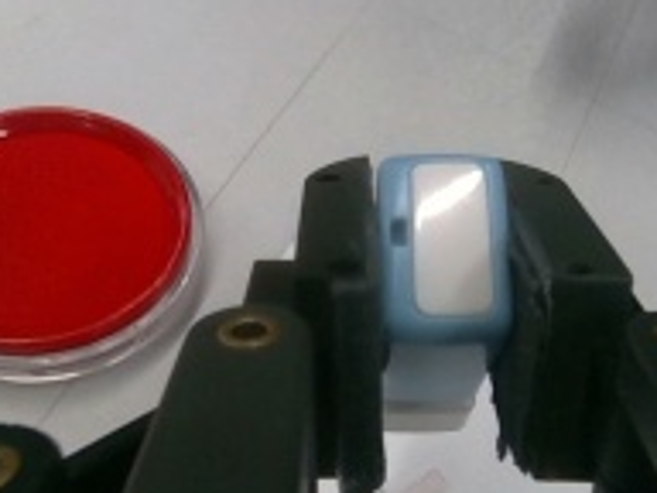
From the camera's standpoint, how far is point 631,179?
25.3 centimetres

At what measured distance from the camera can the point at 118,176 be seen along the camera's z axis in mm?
209

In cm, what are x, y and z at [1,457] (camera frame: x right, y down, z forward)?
(-2.7, 1.8, 6.3)

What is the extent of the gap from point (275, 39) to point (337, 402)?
20.2 cm

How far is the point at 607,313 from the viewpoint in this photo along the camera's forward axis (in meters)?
0.082

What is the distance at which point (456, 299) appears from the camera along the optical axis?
0.313ft

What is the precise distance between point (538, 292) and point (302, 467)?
39 millimetres

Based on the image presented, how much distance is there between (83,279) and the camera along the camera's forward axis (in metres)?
0.191

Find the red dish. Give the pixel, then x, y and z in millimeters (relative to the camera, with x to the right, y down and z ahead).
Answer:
[35,237], at (-74, -2, 195)

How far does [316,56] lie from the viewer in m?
0.265

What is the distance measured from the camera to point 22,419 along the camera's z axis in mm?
181

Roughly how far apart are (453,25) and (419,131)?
5.8 cm

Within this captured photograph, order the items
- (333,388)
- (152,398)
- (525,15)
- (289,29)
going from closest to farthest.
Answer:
(333,388) → (152,398) → (289,29) → (525,15)

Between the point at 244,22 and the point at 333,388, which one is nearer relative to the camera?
the point at 333,388

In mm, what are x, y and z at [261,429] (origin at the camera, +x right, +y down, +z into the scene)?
(-6, 16, 65)

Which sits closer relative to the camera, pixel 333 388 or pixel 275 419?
pixel 275 419

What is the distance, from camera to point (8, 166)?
0.675 feet

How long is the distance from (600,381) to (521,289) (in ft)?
0.048
